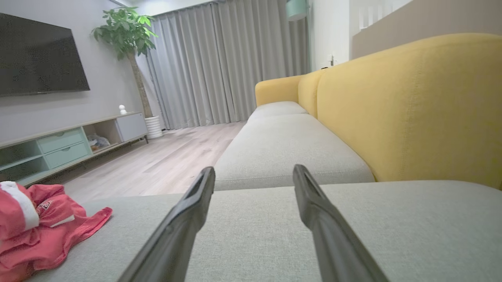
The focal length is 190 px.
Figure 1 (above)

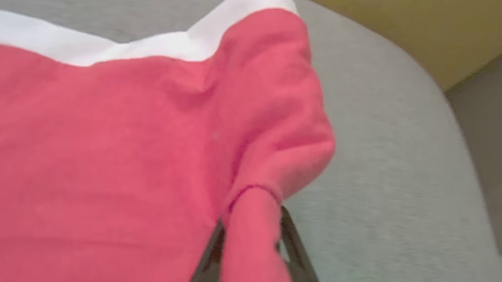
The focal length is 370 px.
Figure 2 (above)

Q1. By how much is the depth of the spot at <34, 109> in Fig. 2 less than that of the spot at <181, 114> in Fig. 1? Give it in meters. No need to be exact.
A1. 3.7 m.

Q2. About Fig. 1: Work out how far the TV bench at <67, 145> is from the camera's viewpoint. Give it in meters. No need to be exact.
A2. 1.8 m.

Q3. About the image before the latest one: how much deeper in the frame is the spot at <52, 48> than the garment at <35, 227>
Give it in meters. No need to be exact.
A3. 1.6 m.

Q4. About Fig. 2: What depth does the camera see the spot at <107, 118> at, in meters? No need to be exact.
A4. 0.2 m.

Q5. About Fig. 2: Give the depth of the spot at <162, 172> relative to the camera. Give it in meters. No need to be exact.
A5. 0.2 m.

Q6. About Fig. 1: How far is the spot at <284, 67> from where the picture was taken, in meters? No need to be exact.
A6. 3.4 m.

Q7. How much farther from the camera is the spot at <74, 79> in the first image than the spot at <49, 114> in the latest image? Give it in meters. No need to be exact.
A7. 2.0 m.

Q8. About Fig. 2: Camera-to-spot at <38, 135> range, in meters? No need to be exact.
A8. 0.2 m.

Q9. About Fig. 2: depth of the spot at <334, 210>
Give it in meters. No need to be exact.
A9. 0.2 m.

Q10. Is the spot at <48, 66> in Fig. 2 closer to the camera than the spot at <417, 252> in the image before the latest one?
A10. Yes.

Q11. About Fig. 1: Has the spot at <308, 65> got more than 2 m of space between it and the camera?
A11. Yes.

